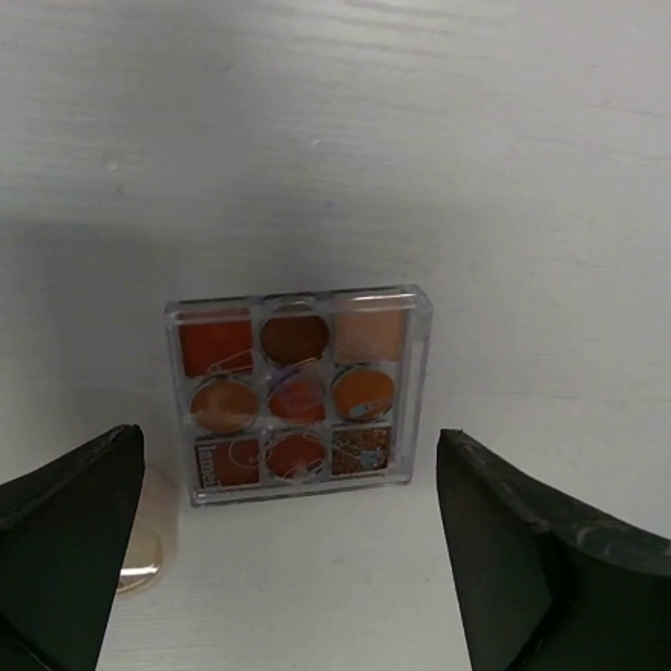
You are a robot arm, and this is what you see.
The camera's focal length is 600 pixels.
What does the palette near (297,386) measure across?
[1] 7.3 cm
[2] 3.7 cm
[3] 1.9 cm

[1]

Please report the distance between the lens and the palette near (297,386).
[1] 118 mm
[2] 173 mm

[2]

